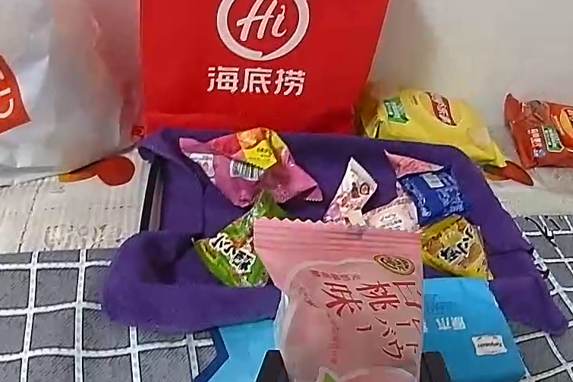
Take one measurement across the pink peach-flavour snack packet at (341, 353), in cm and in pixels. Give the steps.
Real size ~ 3.2 cm
Edges: (283, 358), (420, 347)
Apparent size = sqrt((420 - 283)**2 + (358 - 347)**2) = 137 px
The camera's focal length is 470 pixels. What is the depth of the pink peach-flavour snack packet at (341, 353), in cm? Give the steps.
Depth = focal length * real size / apparent size = 470 * 3.2 / 137 = 11.0 cm
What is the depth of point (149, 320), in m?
0.301
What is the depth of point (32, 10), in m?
0.268
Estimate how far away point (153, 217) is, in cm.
37.1
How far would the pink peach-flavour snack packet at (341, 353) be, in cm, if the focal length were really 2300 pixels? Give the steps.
Depth = focal length * real size / apparent size = 2300 * 3.2 / 137 = 53.7 cm
